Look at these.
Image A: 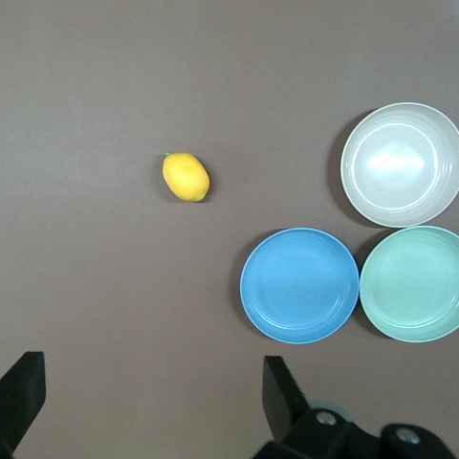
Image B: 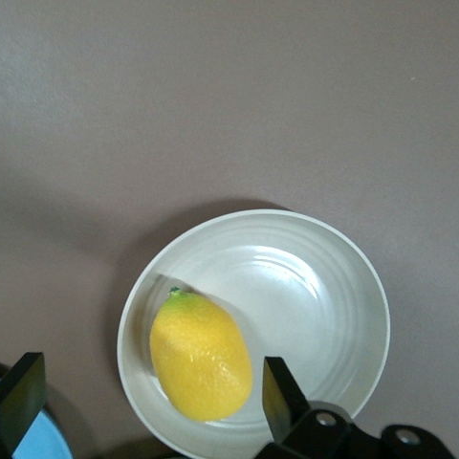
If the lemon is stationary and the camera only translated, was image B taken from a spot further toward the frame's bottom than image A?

no

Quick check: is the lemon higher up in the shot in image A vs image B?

yes

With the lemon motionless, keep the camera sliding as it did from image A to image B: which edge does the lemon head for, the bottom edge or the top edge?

the bottom edge

